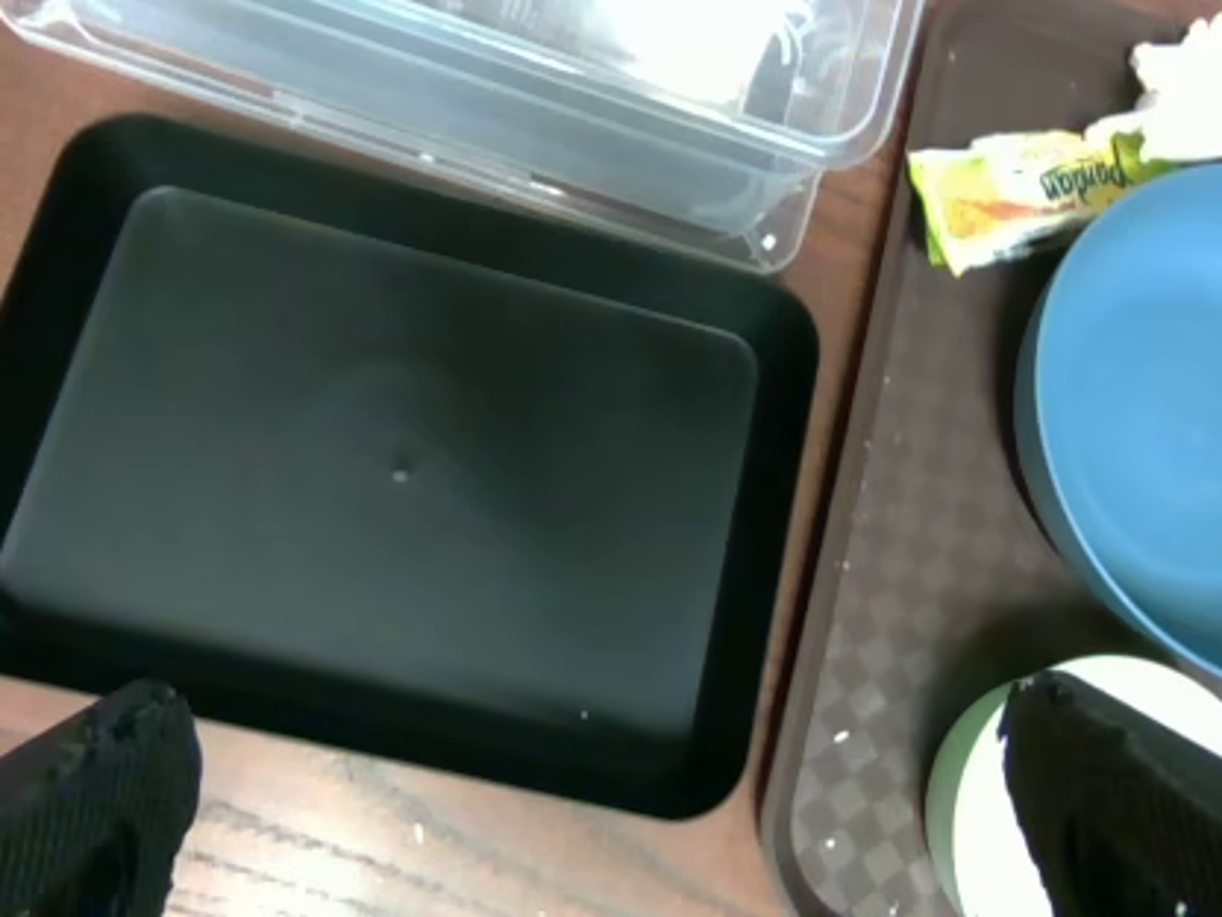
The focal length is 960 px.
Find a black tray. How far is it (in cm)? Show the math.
Pixel: (362, 480)
Endpoints: (305, 735), (423, 193)
Apparent size = √((423 − 305)² + (735 − 193)²) = 555 px
Physical size ≈ 19.5 cm
Depth = focal length × physical size ÷ apparent size = 960 × 19.5 ÷ 555 = 33.7 cm
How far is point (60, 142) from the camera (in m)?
0.358
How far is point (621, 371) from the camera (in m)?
0.366
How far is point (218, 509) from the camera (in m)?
0.334
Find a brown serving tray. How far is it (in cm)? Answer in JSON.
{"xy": [950, 603], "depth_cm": 36.3}
